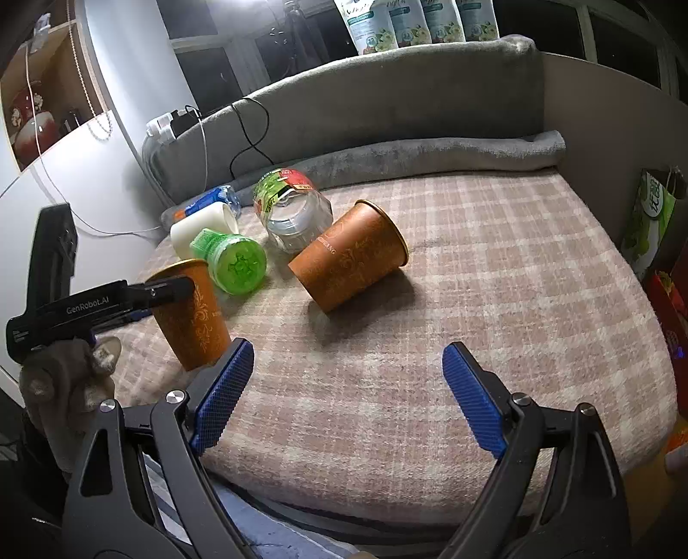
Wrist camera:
Judging by the image, how wide do you think the cup seen at (364, 245) is?
Answer: roughly 5.7 cm
How much length does the cup seen at (364, 245) have?
Answer: roughly 8.4 cm
I'd like the distance from the camera to the cup seen at (364, 245).
Answer: roughly 20.1 cm
